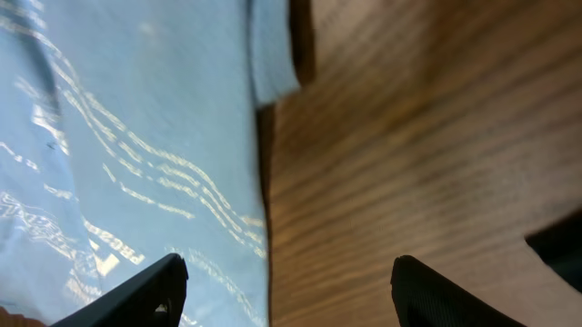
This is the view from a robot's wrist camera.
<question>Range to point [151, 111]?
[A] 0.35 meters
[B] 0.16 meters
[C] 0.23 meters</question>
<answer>B</answer>
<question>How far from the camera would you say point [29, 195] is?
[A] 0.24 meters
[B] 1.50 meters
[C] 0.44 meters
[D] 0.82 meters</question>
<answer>A</answer>
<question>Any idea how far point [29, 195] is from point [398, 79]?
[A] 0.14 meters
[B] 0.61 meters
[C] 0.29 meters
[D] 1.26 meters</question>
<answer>C</answer>
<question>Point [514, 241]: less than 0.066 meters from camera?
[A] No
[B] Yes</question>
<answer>A</answer>
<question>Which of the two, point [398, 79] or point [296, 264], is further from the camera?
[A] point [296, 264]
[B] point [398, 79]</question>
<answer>A</answer>
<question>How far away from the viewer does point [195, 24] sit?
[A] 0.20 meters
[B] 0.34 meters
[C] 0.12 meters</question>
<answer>C</answer>
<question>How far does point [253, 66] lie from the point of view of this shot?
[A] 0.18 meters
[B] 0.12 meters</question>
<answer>B</answer>
